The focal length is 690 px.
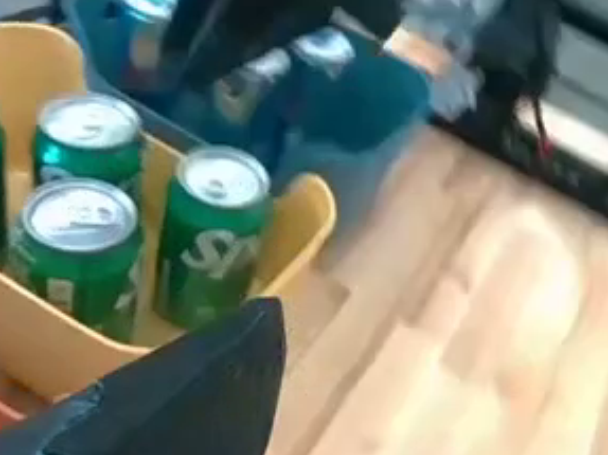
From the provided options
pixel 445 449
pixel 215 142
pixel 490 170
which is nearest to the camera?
pixel 445 449

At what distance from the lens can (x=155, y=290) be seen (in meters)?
0.50

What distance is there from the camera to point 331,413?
1.579 ft

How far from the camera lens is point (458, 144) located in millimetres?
752

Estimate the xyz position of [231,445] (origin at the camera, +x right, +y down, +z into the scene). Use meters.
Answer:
(-0.008, 0.027, 0.090)

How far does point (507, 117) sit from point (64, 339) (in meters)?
0.53

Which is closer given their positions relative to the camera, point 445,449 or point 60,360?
point 60,360

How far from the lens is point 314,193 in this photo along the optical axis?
0.47 metres

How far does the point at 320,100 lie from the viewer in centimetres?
58.4

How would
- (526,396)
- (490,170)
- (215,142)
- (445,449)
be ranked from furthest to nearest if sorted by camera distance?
(490,170)
(215,142)
(526,396)
(445,449)

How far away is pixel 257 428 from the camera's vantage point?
0.324 ft

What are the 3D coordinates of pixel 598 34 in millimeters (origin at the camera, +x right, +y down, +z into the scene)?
(466, -309, 1019)

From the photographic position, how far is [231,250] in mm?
443

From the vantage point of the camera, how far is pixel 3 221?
0.48 metres

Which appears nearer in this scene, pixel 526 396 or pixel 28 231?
pixel 28 231

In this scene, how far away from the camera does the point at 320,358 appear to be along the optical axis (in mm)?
512

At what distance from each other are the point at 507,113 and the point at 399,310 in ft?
0.98

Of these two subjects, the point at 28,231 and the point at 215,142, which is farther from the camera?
the point at 215,142

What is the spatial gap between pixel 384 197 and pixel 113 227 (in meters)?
0.32

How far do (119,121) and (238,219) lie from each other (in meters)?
0.10

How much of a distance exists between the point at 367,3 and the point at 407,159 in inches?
17.21

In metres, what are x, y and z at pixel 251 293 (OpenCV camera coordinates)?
(-0.035, 0.047, 0.511)

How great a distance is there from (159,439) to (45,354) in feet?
1.12
